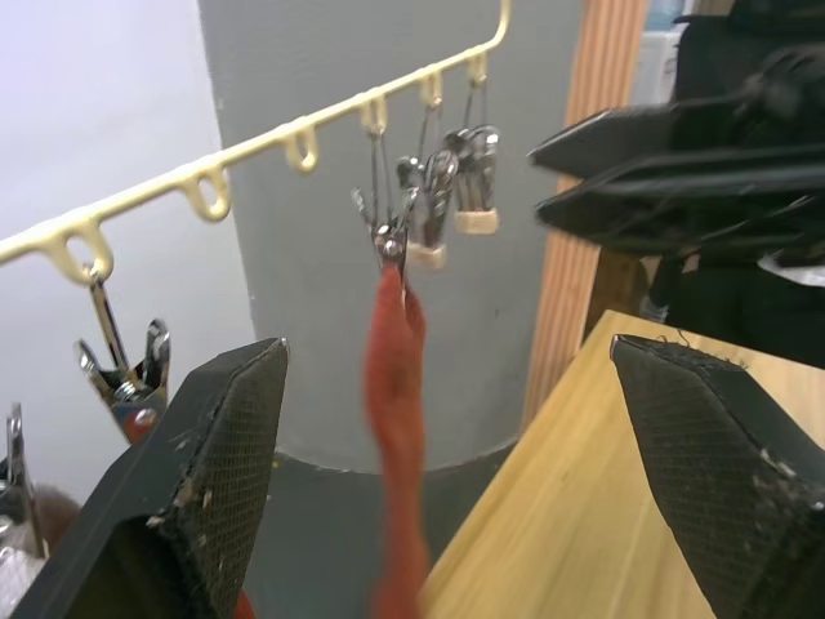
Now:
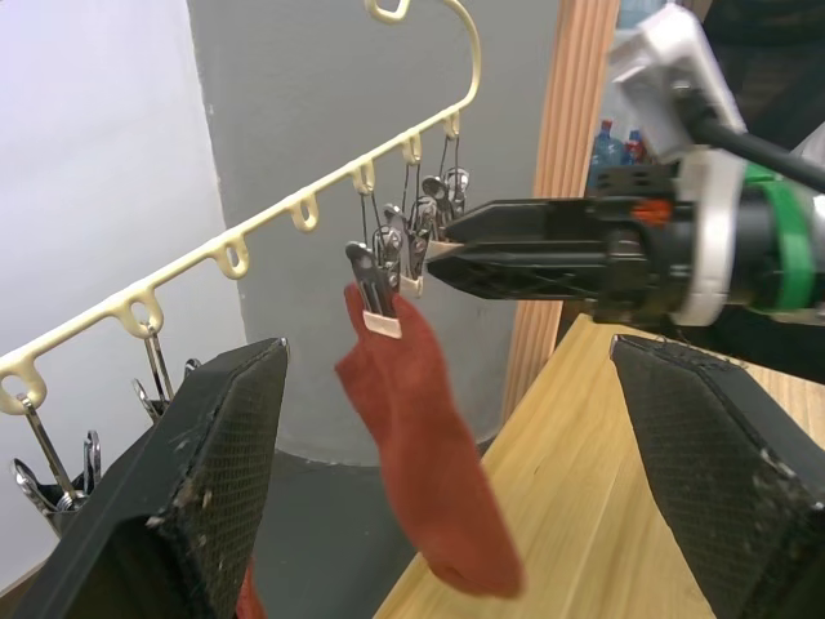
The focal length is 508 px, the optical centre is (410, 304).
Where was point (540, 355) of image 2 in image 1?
[566, 352]
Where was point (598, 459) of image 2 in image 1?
[633, 465]
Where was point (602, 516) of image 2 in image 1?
[641, 527]
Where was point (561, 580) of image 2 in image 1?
[598, 600]
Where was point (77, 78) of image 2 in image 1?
[84, 69]
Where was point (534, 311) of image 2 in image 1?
[558, 307]
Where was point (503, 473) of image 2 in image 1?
[527, 480]
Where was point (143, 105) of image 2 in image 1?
[151, 99]
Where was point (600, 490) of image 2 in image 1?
[636, 499]
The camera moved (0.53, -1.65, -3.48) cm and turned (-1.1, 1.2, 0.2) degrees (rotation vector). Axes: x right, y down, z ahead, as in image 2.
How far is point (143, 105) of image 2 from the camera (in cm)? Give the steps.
Same point in image 1: (151, 99)
Lens distortion: small
Corrected for the turn = (151, 99) rotated by (1.1, -1.2, -0.2) degrees = (135, 86)
Shift in y = 86 - 105 = -19 px
Pixels from centre = 86 - 304 = -218 px
Depth = (focal length × move down - pixels from centre × move ahead) / shift = (508 × (-1.65) - (-218) × (-3.48)) / (-19) = (-838.2 - 758.64) / (-19) = -1596.84 / (-19) = 84.0 cm
